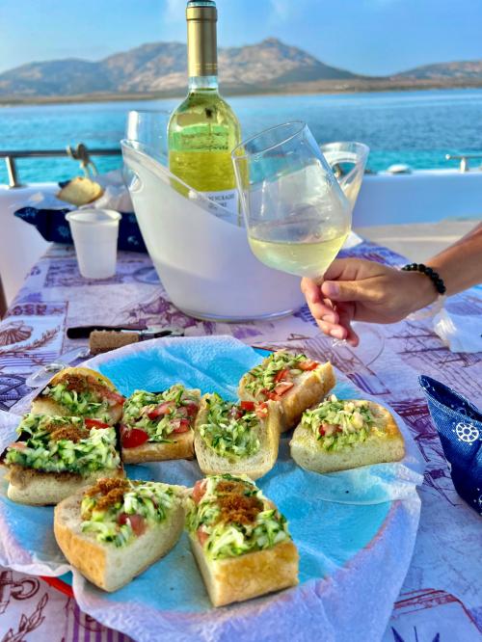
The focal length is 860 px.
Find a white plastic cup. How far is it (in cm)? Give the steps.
Location: (95, 241)
Opposite edges: (91, 209), (99, 278)
Apparent span = sqrt((99 - 91)**2 + (278 - 209)**2) = 69 px
True span ~ 8.9 cm
Distance = focal length * true span / apparent span = 860 * 8.9 / 69 = 110.9 cm
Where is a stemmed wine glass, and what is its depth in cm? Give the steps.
Location: (290, 200)
Opposite edges: (267, 130), (315, 277)
Apparent span = sqrt((315 - 267)**2 + (277 - 130)**2) = 155 px
True span ~ 13.6 cm
Distance = focal length * true span / apparent span = 860 * 13.6 / 155 = 75.5 cm
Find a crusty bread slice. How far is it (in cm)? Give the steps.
Location: (109, 555)
Opposite edges: (57, 543), (170, 549)
Apparent span = sqrt((170 - 57)**2 + (549 - 543)**2) = 113 px
True span ~ 7.8 cm
Distance = focal length * true span / apparent span = 860 * 7.8 / 113 = 59.4 cm
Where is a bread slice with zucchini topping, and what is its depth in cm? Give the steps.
Location: (119, 528)
Opposite edges: (61, 549), (182, 505)
Apparent span = sqrt((182 - 61)**2 + (549 - 505)**2) = 129 px
True span ~ 9.2 cm
Distance = focal length * true span / apparent span = 860 * 9.2 / 129 = 61.3 cm
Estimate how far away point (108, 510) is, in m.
0.621
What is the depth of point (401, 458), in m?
0.684
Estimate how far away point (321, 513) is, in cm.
64.2
